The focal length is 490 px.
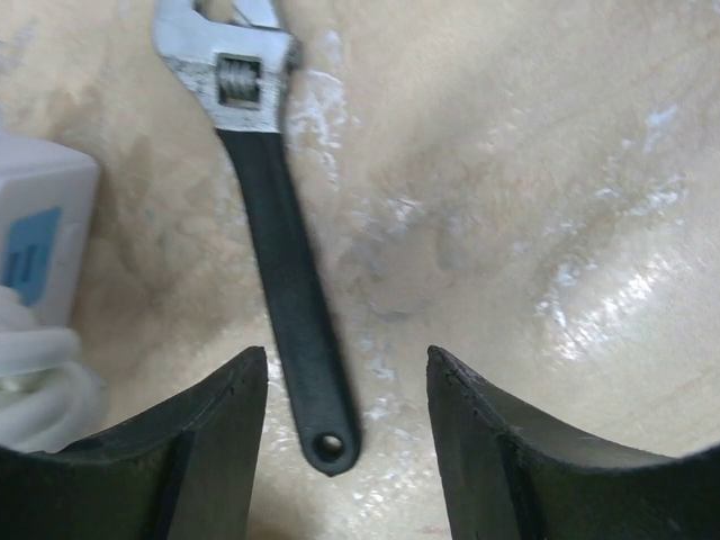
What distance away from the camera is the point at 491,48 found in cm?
15.8

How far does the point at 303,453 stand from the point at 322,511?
2.6 cm

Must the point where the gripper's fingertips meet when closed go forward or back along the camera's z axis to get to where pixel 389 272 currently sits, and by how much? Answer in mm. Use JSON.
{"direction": "forward", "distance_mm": 27}

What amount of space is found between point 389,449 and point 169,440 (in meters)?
0.13

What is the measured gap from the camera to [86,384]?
113mm

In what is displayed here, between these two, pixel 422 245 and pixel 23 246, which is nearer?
pixel 23 246

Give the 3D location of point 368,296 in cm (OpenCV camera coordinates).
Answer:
(0.3, 1.0, 17.8)

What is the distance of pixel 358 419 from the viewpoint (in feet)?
0.61

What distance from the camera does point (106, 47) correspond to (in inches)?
7.01

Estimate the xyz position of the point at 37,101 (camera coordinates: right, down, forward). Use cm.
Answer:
(-12.5, -6.5, 18.6)

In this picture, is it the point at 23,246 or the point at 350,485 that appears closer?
the point at 23,246

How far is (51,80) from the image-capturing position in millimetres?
184

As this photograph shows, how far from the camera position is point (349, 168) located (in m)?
0.17

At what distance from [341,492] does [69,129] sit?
0.18 metres

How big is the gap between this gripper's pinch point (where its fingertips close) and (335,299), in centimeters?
3.7

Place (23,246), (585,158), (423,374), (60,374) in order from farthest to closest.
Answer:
(423,374), (585,158), (23,246), (60,374)

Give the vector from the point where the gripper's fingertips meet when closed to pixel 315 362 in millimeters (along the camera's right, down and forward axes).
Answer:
(-12, 6, 30)

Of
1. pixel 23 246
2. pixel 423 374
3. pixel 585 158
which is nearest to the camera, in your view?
pixel 23 246

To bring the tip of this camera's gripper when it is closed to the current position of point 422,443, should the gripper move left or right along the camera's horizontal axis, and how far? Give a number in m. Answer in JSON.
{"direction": "right", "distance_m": 0.028}

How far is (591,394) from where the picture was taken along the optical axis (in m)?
0.17

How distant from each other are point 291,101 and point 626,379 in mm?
150

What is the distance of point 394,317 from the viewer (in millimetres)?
178

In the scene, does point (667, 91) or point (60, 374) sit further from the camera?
point (667, 91)

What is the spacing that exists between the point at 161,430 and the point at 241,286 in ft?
0.35

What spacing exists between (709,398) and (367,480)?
124 millimetres

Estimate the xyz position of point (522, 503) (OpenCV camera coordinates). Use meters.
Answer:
(0.022, 0.032, 0.067)

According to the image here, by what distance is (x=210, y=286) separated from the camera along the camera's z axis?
0.614 feet
